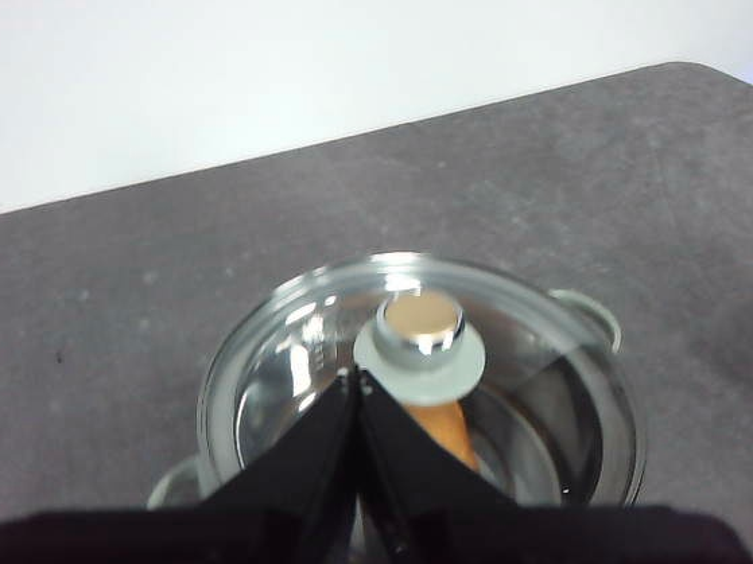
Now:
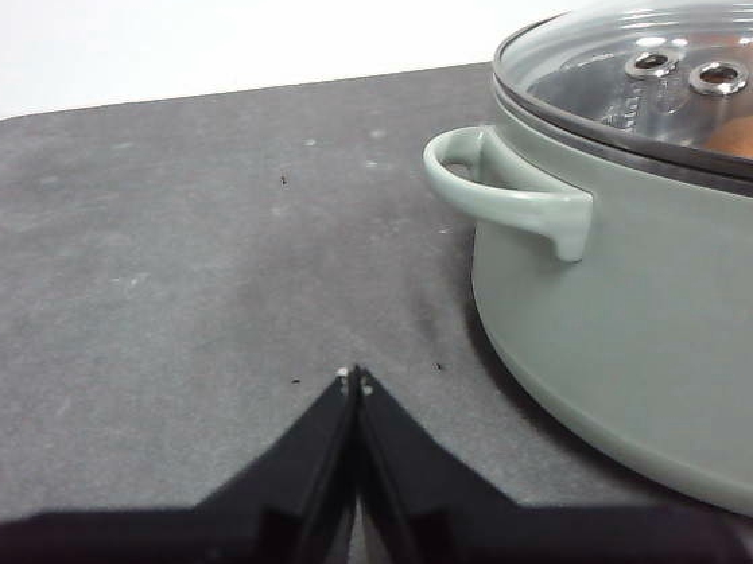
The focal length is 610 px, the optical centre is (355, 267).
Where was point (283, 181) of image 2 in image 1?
[59, 361]
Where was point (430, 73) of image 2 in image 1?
[201, 182]
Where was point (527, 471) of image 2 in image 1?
out of view
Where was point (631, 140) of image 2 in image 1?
hidden
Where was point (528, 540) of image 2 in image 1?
on the gripper
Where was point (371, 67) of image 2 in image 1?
[143, 177]
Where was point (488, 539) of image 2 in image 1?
on the gripper
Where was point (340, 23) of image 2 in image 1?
[103, 144]
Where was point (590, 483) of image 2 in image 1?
out of view
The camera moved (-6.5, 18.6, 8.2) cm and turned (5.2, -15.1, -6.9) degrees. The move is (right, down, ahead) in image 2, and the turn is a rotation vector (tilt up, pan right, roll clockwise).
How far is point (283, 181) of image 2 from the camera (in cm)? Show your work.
In image 1: (59, 361)
Lens distortion: small
With the camera's turn undone = (59, 361) rotated by (-5.2, 15.1, 6.9) degrees = (224, 383)
Parallax in y = 383 - 181 = 202 px
Pixels from centre = 383 - 267 = 116 px
Depth = (focal length * move down - pixels from centre * move ahead) / parallax = (610 * 18.6 - 116 * 8.2) / 202 = (11346 - 951.2) / 202 = 10394.8 / 202 = 51.5 cm
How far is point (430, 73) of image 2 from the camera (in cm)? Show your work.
In image 1: (201, 182)
Lens distortion: small
With the camera's turn undone = (201, 182) rotated by (-5.2, 15.1, 6.9) degrees = (373, 232)
Parallax in y = 232 - 73 = 159 px
Pixels from centre = 232 - 267 = -35 px
Depth = (focal length * move down - pixels from centre * move ahead) / parallax = (610 * 18.6 - (-35) * 8.2) / 159 = (11346 - (-287)) / 159 = 11633 / 159 = 73.2 cm
